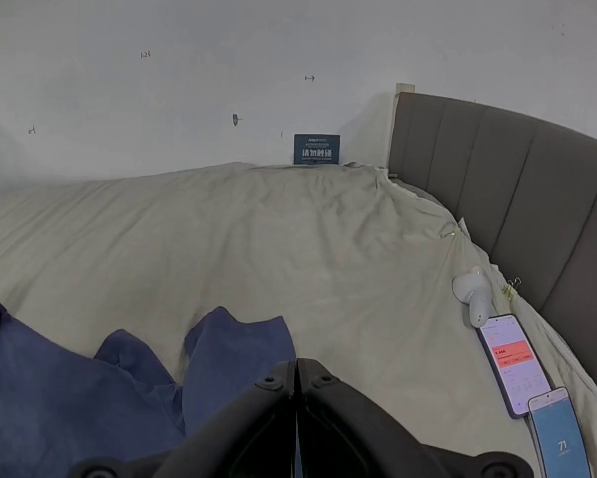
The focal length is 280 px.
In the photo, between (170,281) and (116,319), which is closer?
(116,319)

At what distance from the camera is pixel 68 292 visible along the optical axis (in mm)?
387

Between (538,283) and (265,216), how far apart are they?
55.6 cm

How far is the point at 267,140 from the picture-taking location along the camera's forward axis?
1.017 m

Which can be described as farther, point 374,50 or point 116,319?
point 374,50

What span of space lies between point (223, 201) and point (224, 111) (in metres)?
0.443

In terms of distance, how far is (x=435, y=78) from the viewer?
3.062ft

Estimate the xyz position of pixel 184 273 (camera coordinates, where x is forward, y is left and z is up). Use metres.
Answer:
(0.454, 0.195, -0.059)

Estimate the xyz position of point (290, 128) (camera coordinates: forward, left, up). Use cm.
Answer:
(100.4, 3.0, 41.5)

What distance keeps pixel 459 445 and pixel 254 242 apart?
0.467 metres

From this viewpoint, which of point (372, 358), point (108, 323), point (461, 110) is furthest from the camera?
point (461, 110)

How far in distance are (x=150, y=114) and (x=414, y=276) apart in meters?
1.031

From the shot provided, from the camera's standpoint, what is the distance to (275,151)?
3.420 feet

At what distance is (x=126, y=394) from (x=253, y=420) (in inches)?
11.73

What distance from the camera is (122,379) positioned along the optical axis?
0.270 m

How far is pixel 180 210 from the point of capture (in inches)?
26.11

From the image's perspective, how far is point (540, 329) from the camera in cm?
30.0

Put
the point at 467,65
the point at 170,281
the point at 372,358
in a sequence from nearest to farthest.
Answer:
1. the point at 372,358
2. the point at 170,281
3. the point at 467,65

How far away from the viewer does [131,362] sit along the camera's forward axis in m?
0.290

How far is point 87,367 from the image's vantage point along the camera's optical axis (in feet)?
0.903

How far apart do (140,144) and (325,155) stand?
73.4 centimetres

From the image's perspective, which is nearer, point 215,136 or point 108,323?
point 108,323

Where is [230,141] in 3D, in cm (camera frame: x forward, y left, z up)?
(100.2, 25.8, 36.7)
